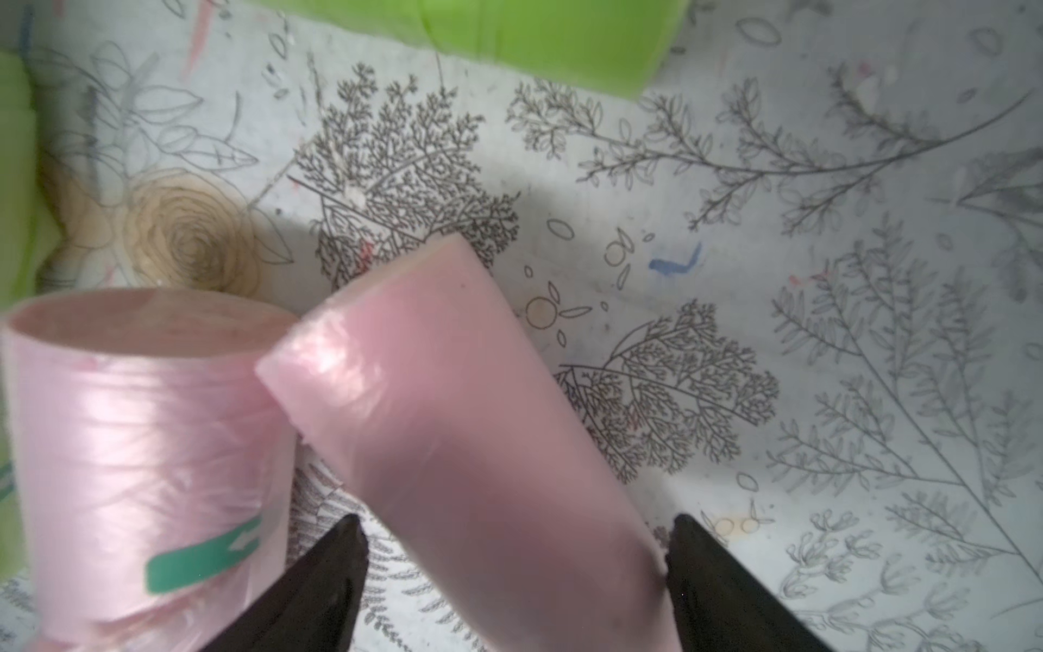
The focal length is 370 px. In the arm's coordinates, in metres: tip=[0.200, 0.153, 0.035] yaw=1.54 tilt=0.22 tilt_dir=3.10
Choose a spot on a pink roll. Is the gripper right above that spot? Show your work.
Pink roll: pixel (154, 433)
Where the gripper would land: (518, 471)
Gap right in the picture ≈ -0.070 m
Gap up in the picture ≈ 0.036 m
Picture right, in the arm's axes = (cos(yaw), sin(yaw)) = (cos(1.54), sin(1.54)) = (0.031, 1.000)
Picture up, in the arm's axes = (-sin(yaw), cos(yaw)) = (-1.000, 0.031)
Move = gap right · picture right + gap up · picture up = -0.070 · (0.031, 1.000) + 0.036 · (-1.000, 0.031) = (-0.038, -0.069) m
New position = tip + move = (0.200, 0.153) + (-0.038, -0.069) = (0.162, 0.084) m
Length of the move = √((-0.038)² + (-0.069)²) = 0.079 m
Lined up (within 0.02 m)? 0.079 ≥ 0.02, so no
